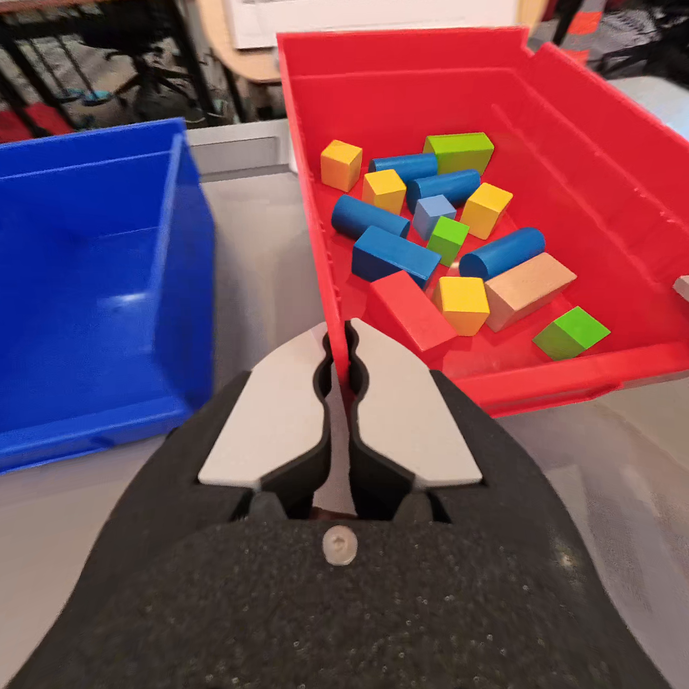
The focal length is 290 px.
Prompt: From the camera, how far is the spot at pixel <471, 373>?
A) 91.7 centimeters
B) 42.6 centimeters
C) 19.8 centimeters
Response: C

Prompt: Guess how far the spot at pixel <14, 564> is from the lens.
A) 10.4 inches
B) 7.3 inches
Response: B

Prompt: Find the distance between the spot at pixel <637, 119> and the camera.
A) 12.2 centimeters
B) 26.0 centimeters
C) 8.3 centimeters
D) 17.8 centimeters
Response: D

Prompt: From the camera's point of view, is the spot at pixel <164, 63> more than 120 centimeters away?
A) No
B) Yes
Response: B

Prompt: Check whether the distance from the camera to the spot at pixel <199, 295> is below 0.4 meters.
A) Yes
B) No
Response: A

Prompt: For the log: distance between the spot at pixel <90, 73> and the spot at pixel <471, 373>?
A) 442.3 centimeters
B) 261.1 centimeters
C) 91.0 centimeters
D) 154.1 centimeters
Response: A

